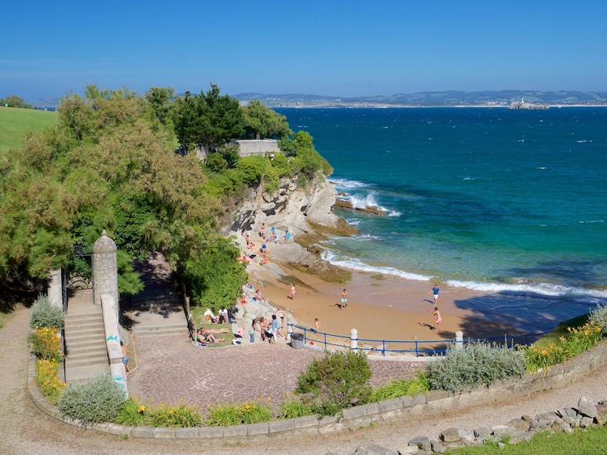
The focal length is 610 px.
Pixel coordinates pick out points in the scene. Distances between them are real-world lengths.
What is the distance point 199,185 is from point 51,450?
38.6 ft

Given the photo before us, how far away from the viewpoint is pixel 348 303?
3118 cm

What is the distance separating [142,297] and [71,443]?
443 inches

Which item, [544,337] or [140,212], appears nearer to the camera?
[544,337]

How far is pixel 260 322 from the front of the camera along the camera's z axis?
902 inches

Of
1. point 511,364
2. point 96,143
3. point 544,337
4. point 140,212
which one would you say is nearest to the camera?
point 511,364

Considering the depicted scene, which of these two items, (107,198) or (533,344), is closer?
(533,344)

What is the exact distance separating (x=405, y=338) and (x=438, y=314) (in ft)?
7.62

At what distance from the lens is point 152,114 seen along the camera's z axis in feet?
110

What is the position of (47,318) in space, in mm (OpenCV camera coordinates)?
(-7806, 2799, 19170)

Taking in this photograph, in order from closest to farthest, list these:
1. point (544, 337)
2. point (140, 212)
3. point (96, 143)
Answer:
1. point (544, 337)
2. point (140, 212)
3. point (96, 143)

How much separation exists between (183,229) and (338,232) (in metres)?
27.9

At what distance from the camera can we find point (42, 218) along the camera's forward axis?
67.6ft

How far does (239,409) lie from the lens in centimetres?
1323

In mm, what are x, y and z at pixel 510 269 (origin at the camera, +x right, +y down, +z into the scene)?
(13187, 2686, 38034)

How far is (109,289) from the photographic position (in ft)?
65.8

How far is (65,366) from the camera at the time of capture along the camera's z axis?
17959 mm

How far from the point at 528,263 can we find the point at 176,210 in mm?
26492

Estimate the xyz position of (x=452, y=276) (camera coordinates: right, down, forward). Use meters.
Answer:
(9.09, 2.99, 36.53)

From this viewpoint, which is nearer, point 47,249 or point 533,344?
point 533,344

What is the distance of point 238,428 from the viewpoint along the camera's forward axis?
12612 mm

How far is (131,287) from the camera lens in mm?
21198

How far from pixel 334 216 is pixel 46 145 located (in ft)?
92.3
